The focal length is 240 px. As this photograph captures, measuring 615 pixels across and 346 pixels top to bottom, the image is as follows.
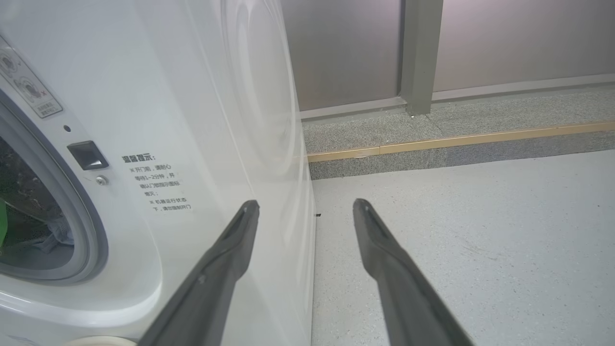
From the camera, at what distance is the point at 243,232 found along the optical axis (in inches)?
3.40

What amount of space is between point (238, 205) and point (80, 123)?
124mm

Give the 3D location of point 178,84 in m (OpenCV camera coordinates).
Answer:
(-0.073, -0.050, 0.134)

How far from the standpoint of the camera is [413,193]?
78.2 cm

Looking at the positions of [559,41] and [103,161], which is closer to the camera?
[103,161]

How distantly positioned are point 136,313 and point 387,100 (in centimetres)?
109.8

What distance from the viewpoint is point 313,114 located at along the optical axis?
1088 mm

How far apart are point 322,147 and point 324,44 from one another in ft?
1.395

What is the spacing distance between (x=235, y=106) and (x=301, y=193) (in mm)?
342

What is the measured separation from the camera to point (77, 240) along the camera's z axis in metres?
0.235

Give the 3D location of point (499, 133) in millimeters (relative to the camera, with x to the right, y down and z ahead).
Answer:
(665, -134, 797)

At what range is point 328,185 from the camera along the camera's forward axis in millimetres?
886

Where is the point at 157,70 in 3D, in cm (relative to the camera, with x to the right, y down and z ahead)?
(-7.9, -5.4, 12.3)

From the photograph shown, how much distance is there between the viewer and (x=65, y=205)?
20.2 centimetres

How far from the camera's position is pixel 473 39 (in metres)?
0.913

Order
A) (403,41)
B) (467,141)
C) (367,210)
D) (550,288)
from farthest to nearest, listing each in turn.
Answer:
(403,41) > (467,141) > (550,288) > (367,210)

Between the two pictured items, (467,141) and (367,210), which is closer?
(367,210)

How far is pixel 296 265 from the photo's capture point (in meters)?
0.397

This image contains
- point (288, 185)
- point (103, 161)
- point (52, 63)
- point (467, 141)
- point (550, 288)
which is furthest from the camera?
point (467, 141)

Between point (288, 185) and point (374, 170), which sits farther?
point (374, 170)

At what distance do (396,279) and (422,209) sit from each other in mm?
730

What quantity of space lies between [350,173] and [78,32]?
85.1 centimetres

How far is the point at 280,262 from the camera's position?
0.304 meters
